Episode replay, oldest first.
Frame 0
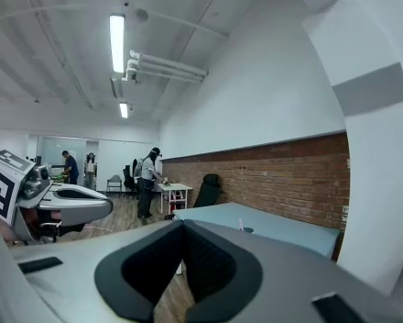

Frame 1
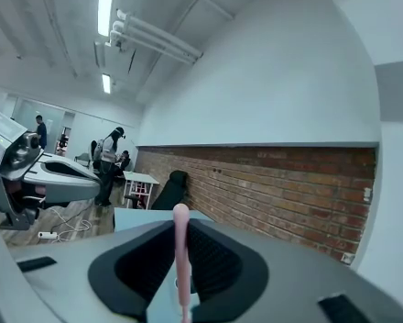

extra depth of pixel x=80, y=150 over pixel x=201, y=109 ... 2.0 m
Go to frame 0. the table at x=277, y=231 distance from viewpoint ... 0.9 m
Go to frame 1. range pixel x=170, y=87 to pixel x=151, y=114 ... 1.1 m
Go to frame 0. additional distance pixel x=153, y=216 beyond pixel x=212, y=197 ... 1.0 m
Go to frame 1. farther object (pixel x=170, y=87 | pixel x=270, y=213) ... pixel x=170, y=87
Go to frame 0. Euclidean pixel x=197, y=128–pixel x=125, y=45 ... 1.9 m
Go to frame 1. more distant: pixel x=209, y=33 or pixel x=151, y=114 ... pixel x=151, y=114
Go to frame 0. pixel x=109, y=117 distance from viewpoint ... 4.2 m
